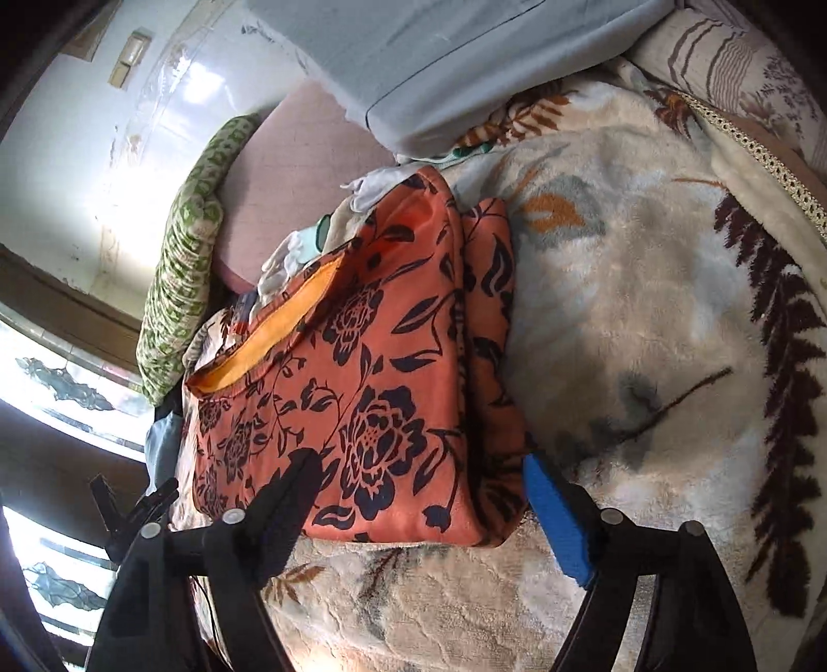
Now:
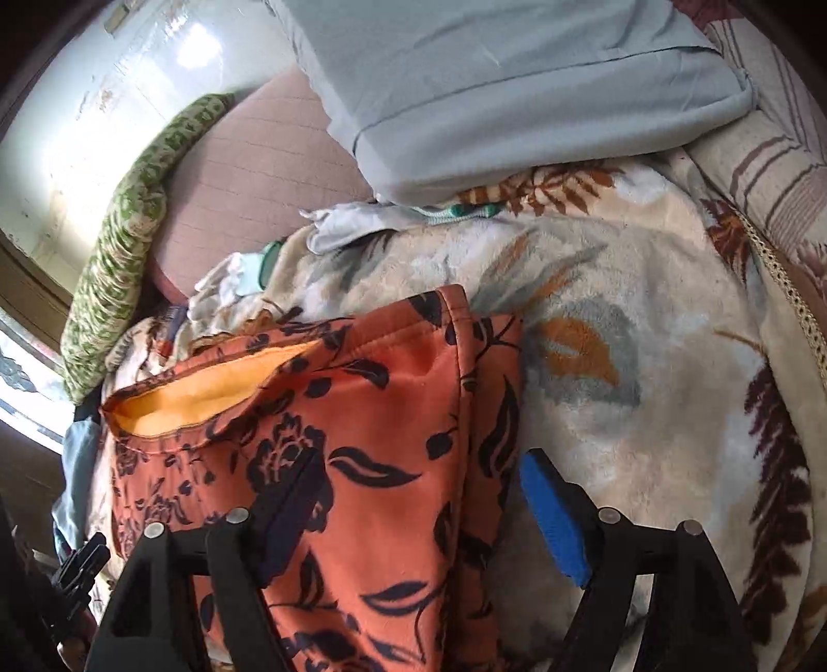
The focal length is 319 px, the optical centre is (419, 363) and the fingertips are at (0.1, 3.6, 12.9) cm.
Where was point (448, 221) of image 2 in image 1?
[454, 163]
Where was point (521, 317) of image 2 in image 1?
[507, 202]
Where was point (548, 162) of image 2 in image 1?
[507, 94]
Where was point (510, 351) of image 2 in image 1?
[496, 218]
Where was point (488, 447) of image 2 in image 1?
[487, 278]
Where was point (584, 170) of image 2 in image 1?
[545, 98]
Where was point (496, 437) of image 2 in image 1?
[493, 271]
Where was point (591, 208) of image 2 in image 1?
[559, 125]
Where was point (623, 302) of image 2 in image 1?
[580, 172]
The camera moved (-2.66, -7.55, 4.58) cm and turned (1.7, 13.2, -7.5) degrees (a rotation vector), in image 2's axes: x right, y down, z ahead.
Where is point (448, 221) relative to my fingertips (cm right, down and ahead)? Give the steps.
Match in image 1: (454, 163)
Lens distortion: too large to triangulate
Depth ≈ 23.2 cm
Right of the camera ≈ 2.2 cm
Down from the camera ≈ -11.1 cm
Offset = (right, down, depth) − fingertips = (2.2, -11.1, 23.2) − (0.1, 3.6, 12.9) = (2.1, -14.7, 10.3) cm
Between the fingers? no
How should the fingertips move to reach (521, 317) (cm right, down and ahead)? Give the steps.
Match in image 1: (507, 202)
Lens distortion: too large to triangulate
Depth ≈ 17.2 cm
Right of the camera ≈ 5.8 cm
Down from the camera ≈ -2.6 cm
Offset = (right, down, depth) − fingertips = (5.8, -2.6, 17.2) − (0.1, 3.6, 12.9) = (5.7, -6.2, 4.3) cm
Between the fingers? no
